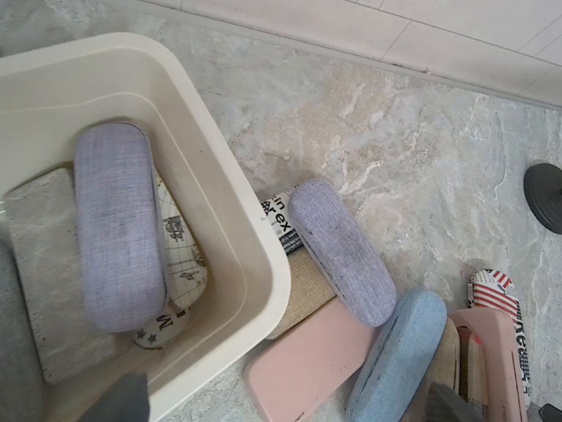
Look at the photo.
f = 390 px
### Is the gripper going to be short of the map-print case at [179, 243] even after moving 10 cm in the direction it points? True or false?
True.

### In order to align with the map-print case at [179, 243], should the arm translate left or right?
left

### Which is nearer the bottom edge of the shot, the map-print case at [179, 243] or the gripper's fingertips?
The gripper's fingertips.

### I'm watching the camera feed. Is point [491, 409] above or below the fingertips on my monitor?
Below.

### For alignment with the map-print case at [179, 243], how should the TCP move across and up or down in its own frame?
9.7 cm left, 12.8 cm down.

